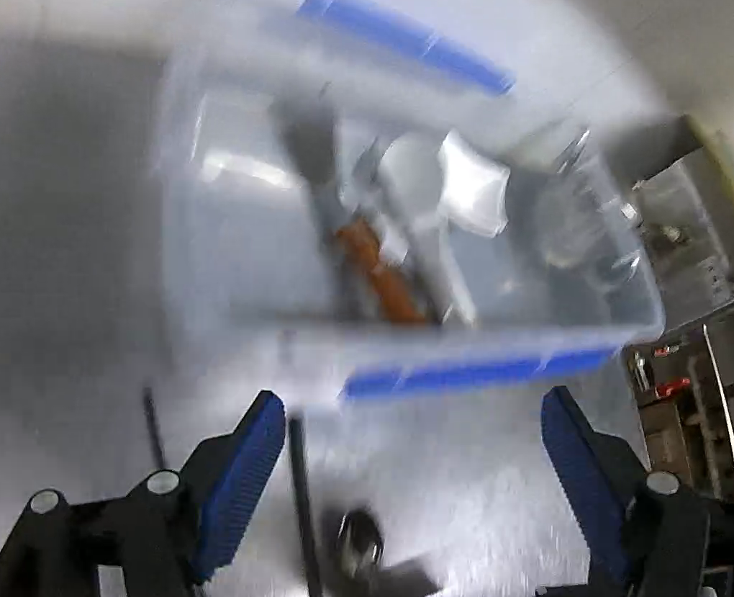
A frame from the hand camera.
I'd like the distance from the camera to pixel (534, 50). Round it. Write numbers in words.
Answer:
Fifteen inches.
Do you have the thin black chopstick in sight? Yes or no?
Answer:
Yes.
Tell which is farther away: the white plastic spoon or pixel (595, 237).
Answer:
Pixel (595, 237).
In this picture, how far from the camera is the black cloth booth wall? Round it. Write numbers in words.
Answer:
Not in view.
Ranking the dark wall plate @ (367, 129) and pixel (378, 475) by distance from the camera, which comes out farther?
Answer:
Not in view.
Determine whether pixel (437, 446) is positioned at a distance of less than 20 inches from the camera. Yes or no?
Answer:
Yes.
